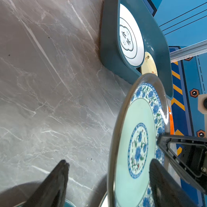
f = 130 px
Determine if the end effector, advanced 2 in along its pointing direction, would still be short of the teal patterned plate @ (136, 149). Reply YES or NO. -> NO.
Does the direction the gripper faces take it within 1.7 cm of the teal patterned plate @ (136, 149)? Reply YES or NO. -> NO.
